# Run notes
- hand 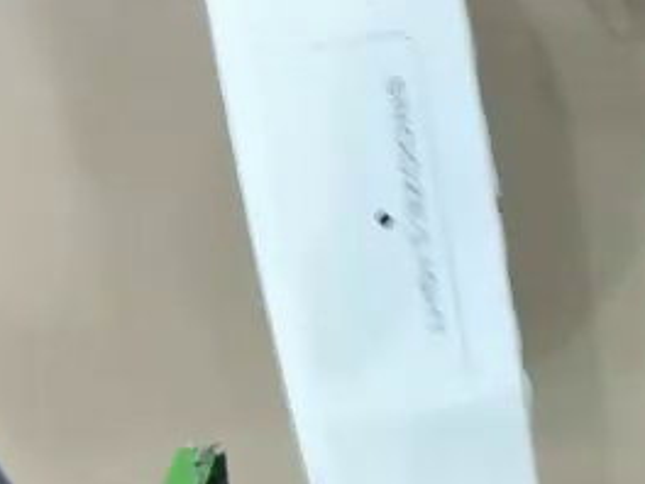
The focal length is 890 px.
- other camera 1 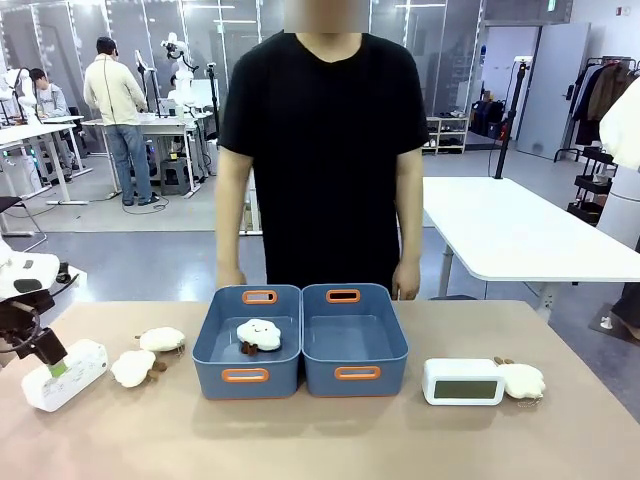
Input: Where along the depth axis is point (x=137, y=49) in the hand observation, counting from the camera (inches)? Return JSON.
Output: {"result_in": 8}
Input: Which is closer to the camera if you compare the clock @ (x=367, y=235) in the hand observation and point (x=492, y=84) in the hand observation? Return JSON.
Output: {"result": "clock @ (x=367, y=235) in the hand observation"}
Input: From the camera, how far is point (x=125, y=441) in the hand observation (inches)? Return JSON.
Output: {"result_in": 10}
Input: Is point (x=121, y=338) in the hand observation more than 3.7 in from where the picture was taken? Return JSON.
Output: {"result": true}
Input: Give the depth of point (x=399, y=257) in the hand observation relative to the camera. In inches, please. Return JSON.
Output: {"result_in": 7}
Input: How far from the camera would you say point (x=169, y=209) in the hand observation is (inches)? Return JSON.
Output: {"result_in": 9}
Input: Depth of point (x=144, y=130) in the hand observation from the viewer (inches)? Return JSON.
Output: {"result_in": 9}
